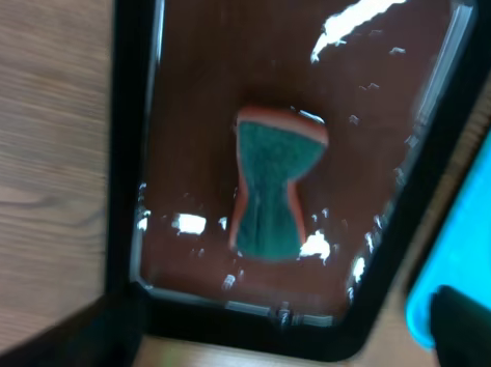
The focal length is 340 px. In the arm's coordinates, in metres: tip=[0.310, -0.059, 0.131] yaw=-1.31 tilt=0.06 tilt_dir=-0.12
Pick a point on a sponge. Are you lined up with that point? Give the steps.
Sponge: pixel (281, 139)
Spot straight below the gripper: (283, 164)
Gap right in the picture ≈ -0.001 m
Gap up in the picture ≈ 0.016 m
Picture right, in the arm's axes = (cos(yaw), sin(yaw)) = (cos(-1.31), sin(-1.31)) = (0.258, -0.966)
Picture up, in the arm's axes = (-sin(yaw), cos(yaw)) = (0.966, 0.258)
Move = gap right * picture right + gap up * picture up = -0.001 * (0.258, -0.966) + 0.016 * (0.966, 0.258) = (0.015, 0.005) m
Target = tip + move = (0.310, -0.059) + (0.015, 0.005) = (0.325, -0.054) m
Distance to move = sqrt(0.015^2 + 0.005^2) = 0.016 m
Lined up (within 0.02 m)? 0.016 < 0.02, so yes
